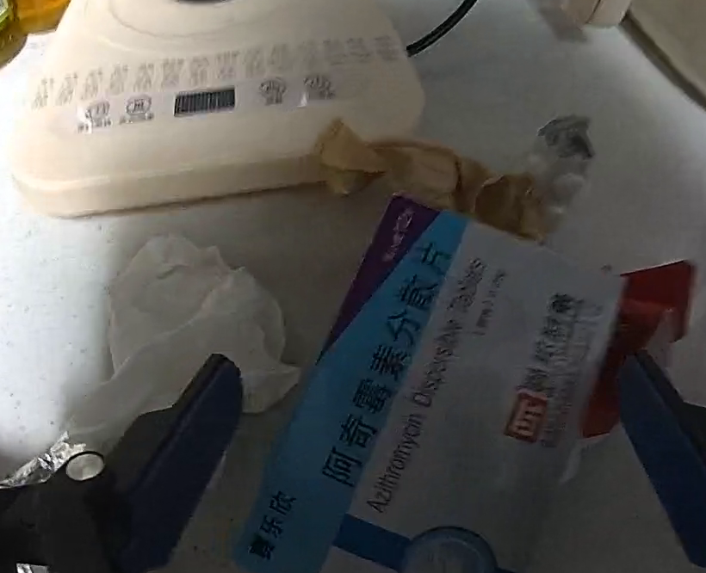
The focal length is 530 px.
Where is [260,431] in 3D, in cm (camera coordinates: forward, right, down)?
(15.2, -2.8, 4.3)

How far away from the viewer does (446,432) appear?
11.5 cm

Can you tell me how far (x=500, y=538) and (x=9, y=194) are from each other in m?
0.223

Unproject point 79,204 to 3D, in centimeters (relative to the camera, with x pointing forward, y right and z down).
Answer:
(17.5, -10.1, -2.7)

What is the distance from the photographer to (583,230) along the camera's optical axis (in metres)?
0.198

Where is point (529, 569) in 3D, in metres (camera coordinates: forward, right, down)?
(0.131, 0.047, 0.083)

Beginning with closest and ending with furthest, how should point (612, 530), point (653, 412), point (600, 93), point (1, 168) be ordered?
1. point (653, 412)
2. point (612, 530)
3. point (1, 168)
4. point (600, 93)

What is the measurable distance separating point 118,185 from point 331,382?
0.108 metres

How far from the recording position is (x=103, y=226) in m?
0.187

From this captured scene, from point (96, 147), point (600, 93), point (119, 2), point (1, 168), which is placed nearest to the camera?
point (96, 147)

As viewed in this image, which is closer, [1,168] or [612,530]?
[612,530]

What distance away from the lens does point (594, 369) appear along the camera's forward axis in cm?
11.6

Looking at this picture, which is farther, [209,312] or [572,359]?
[209,312]

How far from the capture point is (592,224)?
20.0cm

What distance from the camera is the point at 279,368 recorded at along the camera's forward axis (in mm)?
154

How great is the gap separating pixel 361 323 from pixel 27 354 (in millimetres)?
122

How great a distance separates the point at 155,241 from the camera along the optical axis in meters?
0.178

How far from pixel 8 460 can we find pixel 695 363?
24.1 cm

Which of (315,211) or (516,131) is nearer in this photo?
(315,211)

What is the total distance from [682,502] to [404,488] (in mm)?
59

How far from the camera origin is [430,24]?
272 mm

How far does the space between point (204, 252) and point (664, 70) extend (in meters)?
0.290

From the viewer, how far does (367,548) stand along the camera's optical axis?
10.9 cm
